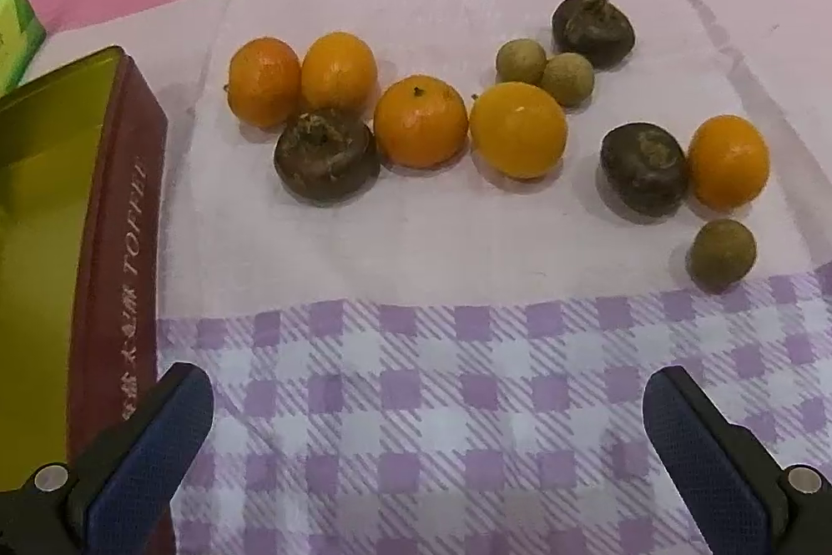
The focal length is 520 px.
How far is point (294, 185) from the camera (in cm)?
20.4
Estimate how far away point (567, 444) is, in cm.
15.1
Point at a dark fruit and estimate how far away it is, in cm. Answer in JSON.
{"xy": [592, 27], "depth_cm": 22.9}
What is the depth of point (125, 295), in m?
0.168
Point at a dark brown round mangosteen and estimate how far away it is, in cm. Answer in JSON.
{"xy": [324, 148], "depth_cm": 20.1}
